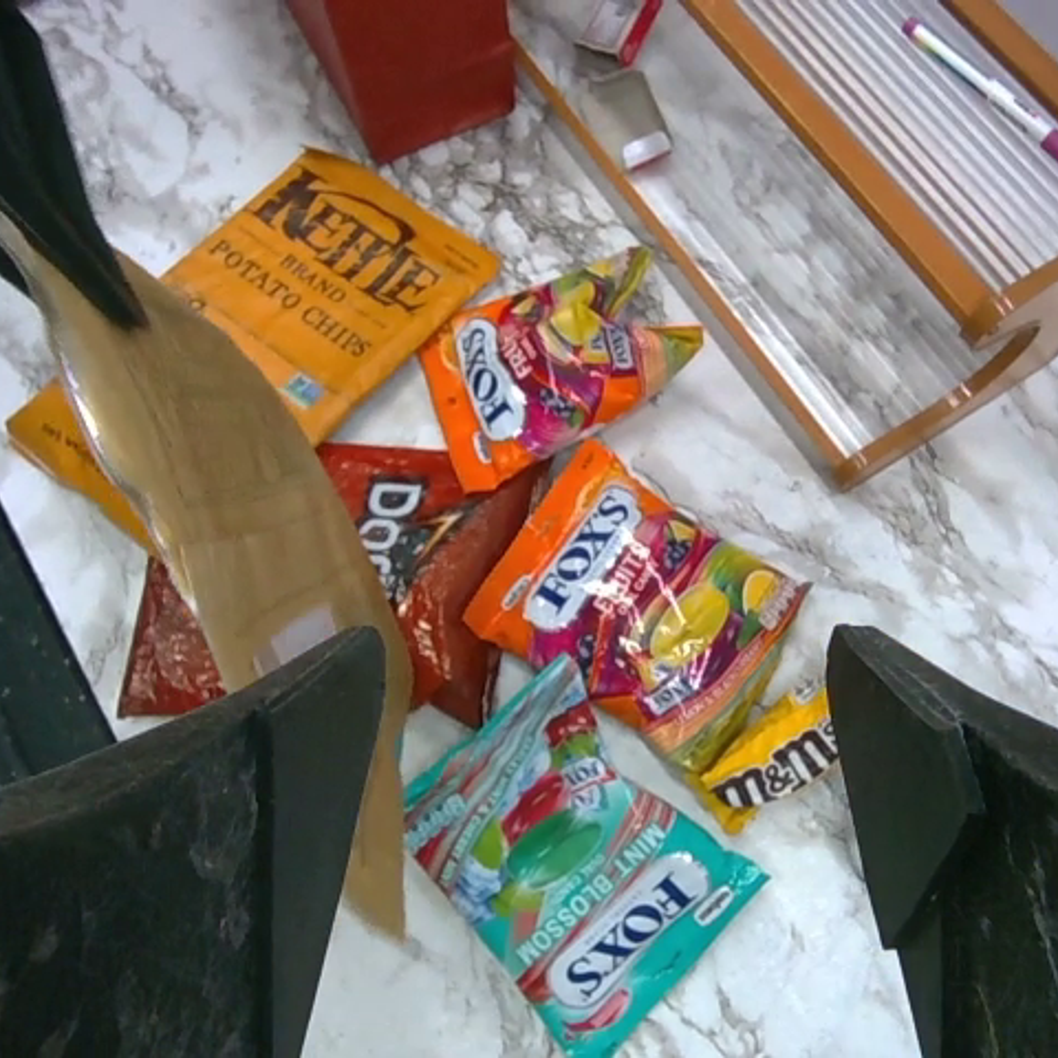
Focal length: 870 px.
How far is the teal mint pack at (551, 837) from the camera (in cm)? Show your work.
Real span ≈ 16.6 cm
Opposite edges: (465, 743), (678, 978)
Span in pixels = √((678 - 465)² + (978 - 743)²) = 317 px
Depth = focal length · real span / span in pixels = 870 · 16.6 / 317 = 45.6 cm
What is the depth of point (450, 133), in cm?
62.6
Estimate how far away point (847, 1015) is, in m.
0.454
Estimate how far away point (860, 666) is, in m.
0.129
